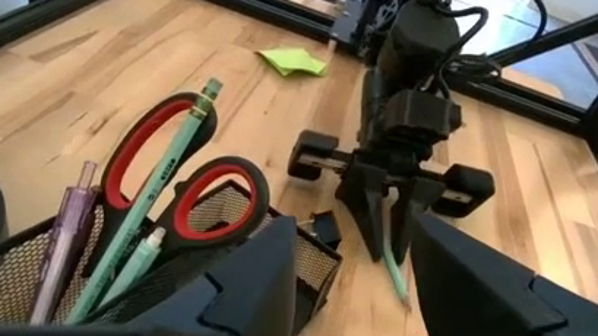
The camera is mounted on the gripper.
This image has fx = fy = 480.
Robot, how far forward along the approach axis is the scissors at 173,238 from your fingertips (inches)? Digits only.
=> 3.7
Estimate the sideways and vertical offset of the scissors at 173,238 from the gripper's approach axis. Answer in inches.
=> left 3.0 and down 2.1
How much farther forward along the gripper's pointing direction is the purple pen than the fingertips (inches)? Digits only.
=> 3.5
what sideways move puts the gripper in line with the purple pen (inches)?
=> left 4.8
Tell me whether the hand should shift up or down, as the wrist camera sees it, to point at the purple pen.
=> down
